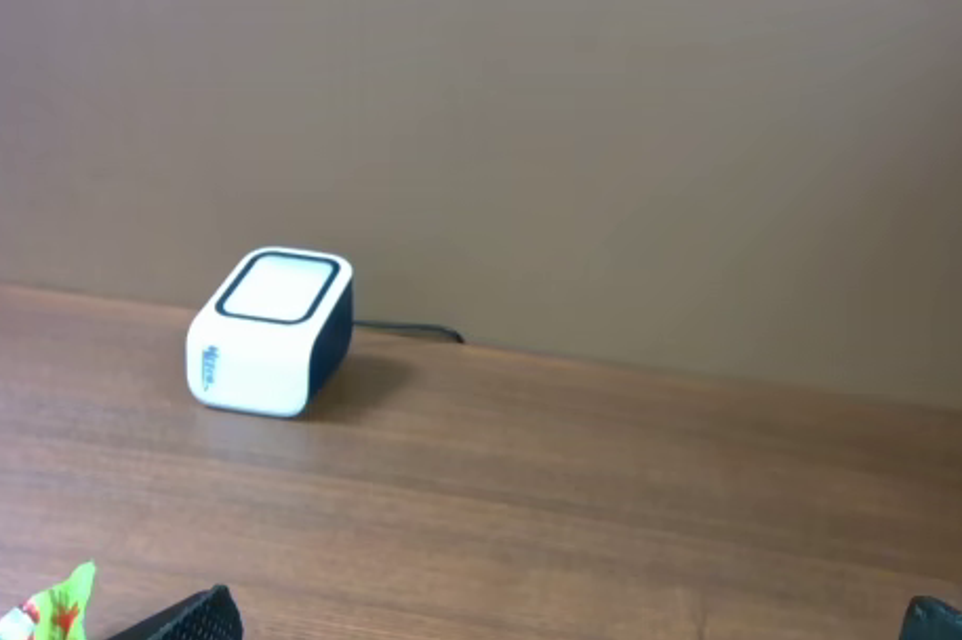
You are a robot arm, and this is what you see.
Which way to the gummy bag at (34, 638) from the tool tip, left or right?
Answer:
Left.
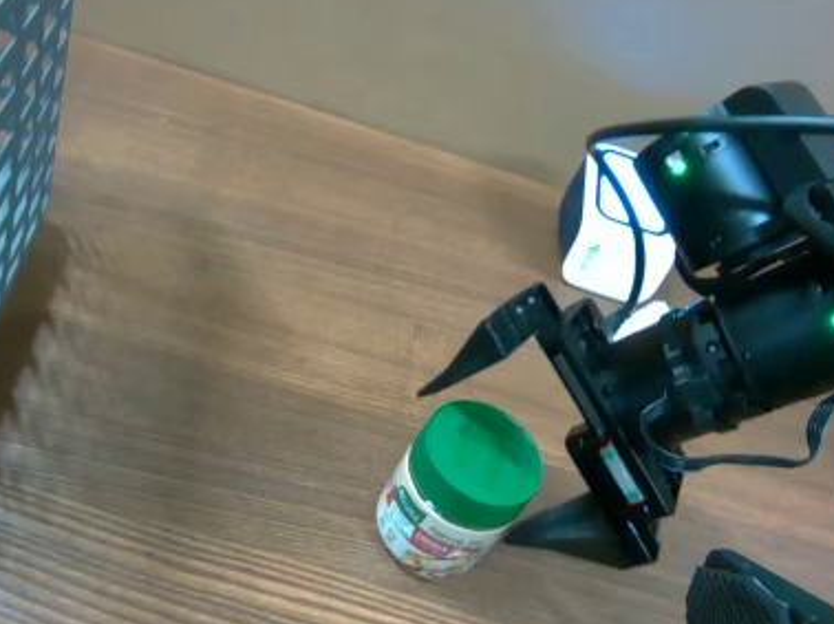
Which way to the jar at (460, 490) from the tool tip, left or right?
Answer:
Right.
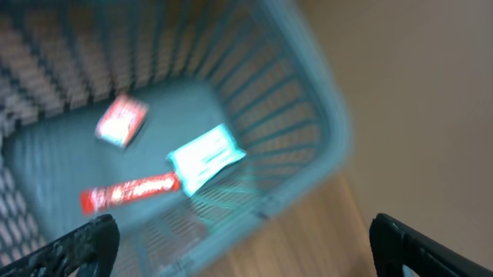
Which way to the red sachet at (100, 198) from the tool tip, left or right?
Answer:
Left.
